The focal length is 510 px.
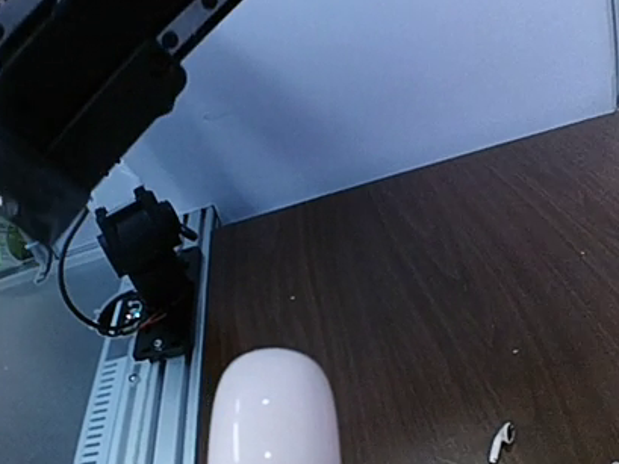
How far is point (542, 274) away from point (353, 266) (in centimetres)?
20.8

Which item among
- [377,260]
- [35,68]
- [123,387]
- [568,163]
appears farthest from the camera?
[568,163]

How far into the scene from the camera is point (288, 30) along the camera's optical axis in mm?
658

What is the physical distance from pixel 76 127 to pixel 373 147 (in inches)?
25.37

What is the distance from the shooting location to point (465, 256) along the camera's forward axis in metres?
0.54

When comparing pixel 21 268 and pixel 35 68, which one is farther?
pixel 21 268

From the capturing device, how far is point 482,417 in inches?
14.58

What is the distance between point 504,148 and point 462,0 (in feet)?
0.73

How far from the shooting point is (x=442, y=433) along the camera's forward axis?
37.0cm

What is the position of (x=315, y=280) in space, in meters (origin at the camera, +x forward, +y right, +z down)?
(0.573, 0.007, 0.054)

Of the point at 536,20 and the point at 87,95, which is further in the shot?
the point at 536,20

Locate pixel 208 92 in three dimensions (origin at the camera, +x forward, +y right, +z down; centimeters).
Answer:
(68.7, -13.9, -19.4)

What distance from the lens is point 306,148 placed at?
0.75m

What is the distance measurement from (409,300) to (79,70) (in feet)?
1.37

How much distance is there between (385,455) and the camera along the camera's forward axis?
1.206 ft

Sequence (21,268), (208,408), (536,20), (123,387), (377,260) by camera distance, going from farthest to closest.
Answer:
(21,268) > (536,20) > (377,260) > (123,387) > (208,408)

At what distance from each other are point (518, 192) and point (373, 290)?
237mm

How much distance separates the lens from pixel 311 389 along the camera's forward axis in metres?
0.08

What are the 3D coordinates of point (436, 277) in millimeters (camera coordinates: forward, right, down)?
(525, 133, 47)

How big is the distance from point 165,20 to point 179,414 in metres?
0.39

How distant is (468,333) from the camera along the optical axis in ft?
1.47

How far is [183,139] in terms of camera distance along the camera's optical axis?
2.356ft
